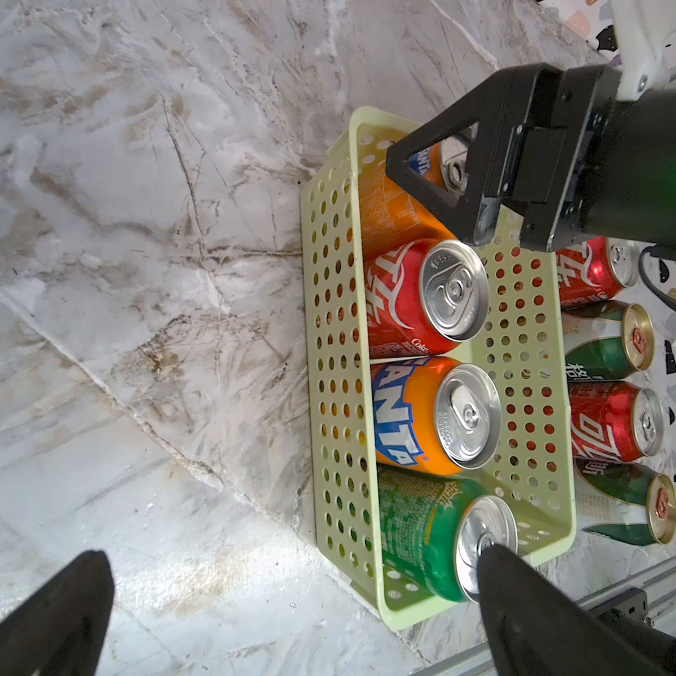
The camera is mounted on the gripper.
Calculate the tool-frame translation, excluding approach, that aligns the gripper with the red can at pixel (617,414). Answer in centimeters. 26.8 right, 9.6 down
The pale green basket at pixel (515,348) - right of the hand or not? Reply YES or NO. YES
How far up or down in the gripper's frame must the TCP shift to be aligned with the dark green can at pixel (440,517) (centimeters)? 8.1 down
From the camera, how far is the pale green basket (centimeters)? 35.0
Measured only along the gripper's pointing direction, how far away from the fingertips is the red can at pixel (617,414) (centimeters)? 19.6
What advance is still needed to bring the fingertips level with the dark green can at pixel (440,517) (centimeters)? 8.5
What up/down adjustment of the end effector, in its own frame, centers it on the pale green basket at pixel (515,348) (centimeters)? 6.7 down
